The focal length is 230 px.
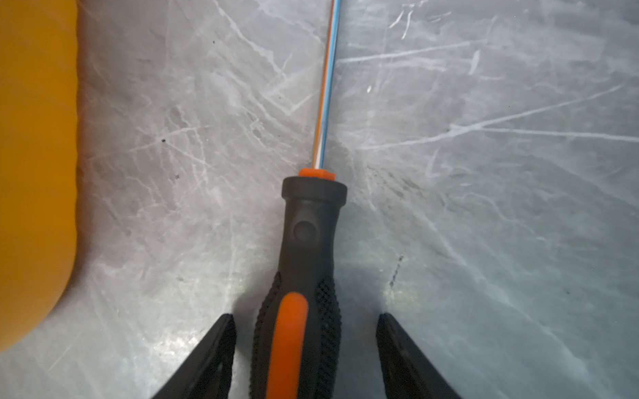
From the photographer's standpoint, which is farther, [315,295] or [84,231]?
[84,231]

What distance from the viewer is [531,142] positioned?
104 millimetres

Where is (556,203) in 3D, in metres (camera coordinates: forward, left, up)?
(0.103, -0.103, -0.002)

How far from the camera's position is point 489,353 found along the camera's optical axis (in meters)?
0.100

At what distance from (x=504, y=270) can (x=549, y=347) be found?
3.5 cm

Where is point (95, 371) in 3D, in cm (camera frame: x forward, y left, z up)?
(9.8, 9.7, -7.0)

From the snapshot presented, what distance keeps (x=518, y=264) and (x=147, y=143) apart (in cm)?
17.0

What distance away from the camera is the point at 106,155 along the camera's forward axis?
0.101 meters

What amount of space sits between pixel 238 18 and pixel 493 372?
18.4 cm

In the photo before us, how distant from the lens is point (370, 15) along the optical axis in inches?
4.14

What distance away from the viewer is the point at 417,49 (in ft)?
0.344

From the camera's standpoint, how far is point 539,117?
10.4cm

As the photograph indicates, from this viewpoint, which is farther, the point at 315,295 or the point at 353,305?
the point at 353,305

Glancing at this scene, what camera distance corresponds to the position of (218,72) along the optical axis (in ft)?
0.339

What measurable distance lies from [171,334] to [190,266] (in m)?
0.028

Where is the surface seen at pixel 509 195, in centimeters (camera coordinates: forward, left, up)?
(10.3, -8.3, 0.2)

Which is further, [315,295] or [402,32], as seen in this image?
[402,32]

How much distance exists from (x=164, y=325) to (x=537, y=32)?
20.7 centimetres

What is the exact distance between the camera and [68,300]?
98mm

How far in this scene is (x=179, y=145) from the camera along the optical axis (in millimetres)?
102

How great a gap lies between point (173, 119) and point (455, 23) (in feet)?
0.442
